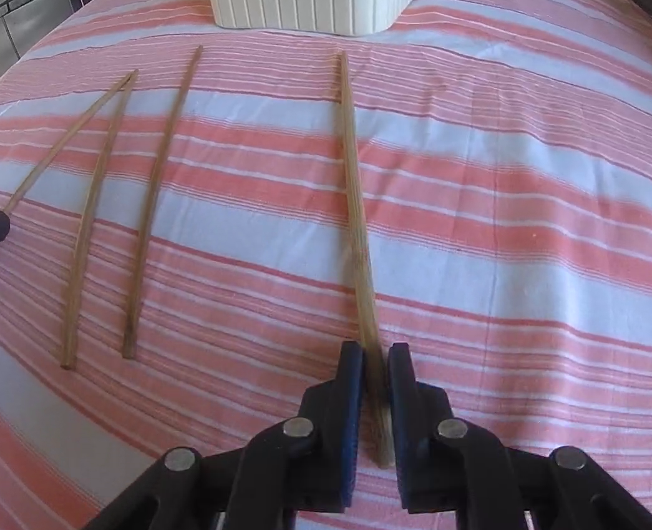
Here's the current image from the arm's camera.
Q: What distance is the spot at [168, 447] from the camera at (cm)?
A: 11.4
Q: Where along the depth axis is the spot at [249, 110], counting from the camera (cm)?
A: 20.4
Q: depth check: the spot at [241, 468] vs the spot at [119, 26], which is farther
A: spot at [119, 26]
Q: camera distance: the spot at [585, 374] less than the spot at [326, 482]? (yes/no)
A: no
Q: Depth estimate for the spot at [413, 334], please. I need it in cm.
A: 13.1
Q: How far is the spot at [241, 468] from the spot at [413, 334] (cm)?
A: 8.2
